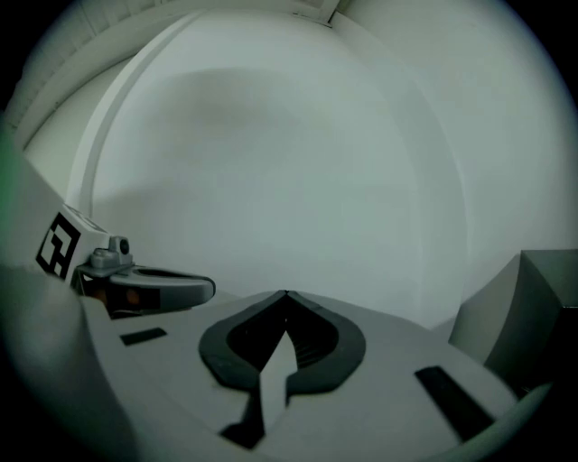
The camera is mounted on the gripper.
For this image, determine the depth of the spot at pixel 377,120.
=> 13.9 in.
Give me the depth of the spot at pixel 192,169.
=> 9.3 in.
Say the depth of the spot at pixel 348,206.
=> 12.4 in.
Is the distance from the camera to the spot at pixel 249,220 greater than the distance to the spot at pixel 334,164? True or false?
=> False.
